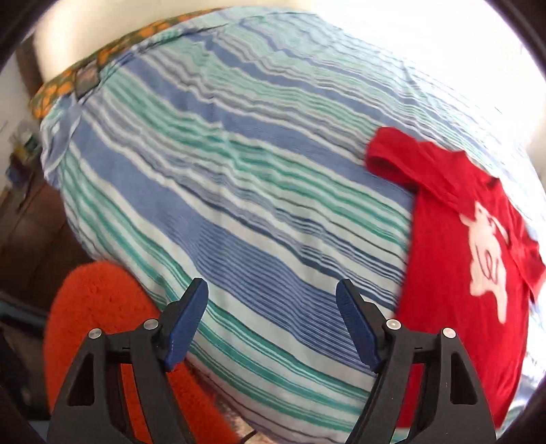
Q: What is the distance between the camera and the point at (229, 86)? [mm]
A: 363 millimetres or so.
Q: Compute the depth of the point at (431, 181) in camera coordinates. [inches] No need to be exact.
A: 9 inches from the camera.
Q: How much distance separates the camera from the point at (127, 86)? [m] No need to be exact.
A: It's 0.29 metres away.
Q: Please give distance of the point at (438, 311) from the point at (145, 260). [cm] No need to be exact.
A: About 31 centimetres.
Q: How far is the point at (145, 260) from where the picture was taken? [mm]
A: It's about 177 millimetres away.
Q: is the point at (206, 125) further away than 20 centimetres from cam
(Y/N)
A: Y
